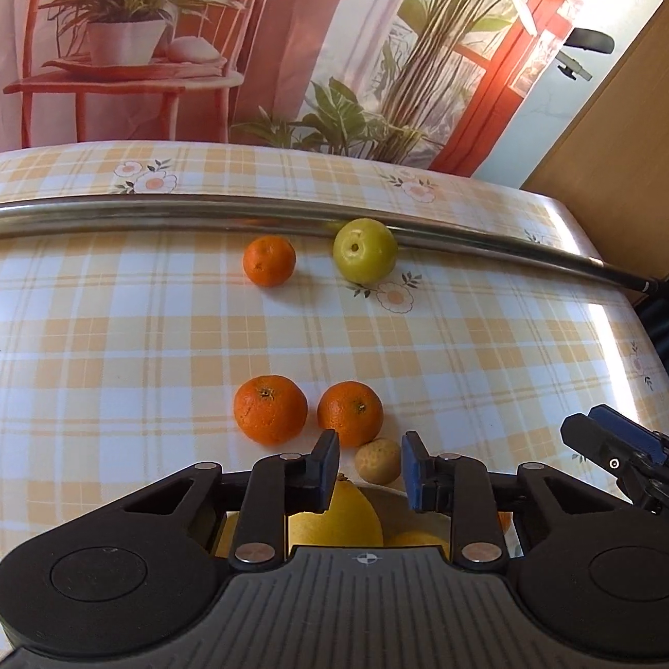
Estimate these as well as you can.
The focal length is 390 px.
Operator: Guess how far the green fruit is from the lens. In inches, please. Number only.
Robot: 10.3
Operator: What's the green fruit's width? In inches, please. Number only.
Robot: 1.8
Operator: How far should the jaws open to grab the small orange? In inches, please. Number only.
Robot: 1.4
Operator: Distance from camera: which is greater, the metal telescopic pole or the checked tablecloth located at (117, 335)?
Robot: metal telescopic pole
